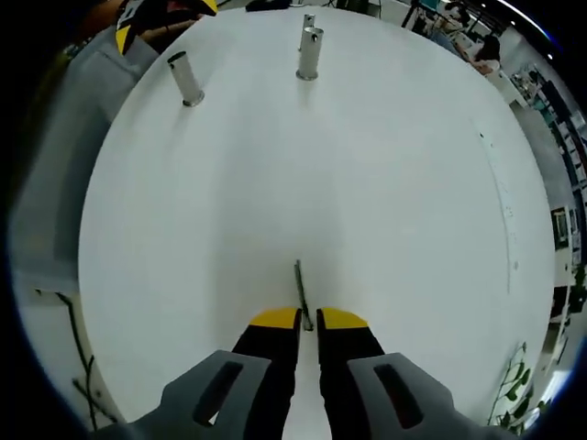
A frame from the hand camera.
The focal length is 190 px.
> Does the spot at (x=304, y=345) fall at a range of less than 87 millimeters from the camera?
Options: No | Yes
No
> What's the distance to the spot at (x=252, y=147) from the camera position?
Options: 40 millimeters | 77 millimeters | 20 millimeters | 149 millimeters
149 millimeters
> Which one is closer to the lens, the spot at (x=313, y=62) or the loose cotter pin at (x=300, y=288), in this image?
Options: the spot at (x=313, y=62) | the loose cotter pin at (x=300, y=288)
the loose cotter pin at (x=300, y=288)
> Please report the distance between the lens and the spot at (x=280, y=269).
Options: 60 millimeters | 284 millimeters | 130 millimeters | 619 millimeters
130 millimeters
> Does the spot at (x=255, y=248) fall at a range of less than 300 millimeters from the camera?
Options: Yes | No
Yes
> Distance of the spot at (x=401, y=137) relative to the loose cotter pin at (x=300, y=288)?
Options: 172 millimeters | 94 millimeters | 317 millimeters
172 millimeters
